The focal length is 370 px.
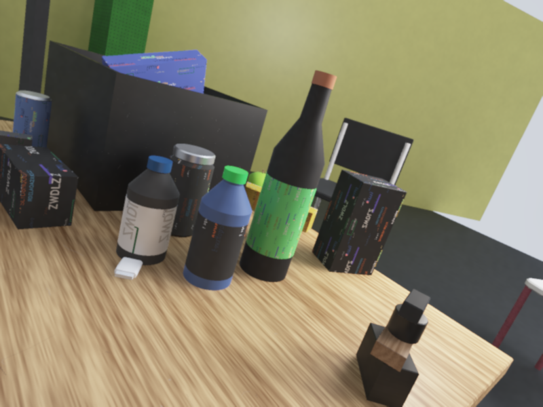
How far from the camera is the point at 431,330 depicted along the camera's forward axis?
54.5 cm

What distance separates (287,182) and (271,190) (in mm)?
28

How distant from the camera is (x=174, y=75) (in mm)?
654

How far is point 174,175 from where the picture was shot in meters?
0.555

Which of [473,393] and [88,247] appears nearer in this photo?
[473,393]

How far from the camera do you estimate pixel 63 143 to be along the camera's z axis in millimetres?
710

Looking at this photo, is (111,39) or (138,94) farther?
(111,39)

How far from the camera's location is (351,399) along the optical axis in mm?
366

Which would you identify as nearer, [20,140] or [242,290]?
[242,290]

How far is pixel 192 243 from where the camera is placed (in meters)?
0.471

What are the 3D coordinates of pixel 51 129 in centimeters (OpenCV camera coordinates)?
(-46.7, -15.7, 77.4)

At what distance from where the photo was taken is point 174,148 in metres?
0.556

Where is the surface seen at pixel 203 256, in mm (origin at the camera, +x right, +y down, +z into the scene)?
(-86, 67, 460)

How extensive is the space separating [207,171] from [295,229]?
0.164 m

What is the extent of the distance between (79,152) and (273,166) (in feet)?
1.208

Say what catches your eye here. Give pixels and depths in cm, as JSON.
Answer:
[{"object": "bottle", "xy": [148, 214], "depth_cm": 45.9}, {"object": "plug", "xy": [127, 268], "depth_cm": 45.1}, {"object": "block", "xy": [383, 375], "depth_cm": 36.1}, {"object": "box", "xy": [36, 187], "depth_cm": 47.0}]

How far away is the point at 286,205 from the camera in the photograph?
50.2 centimetres

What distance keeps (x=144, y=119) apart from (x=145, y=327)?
33.8cm
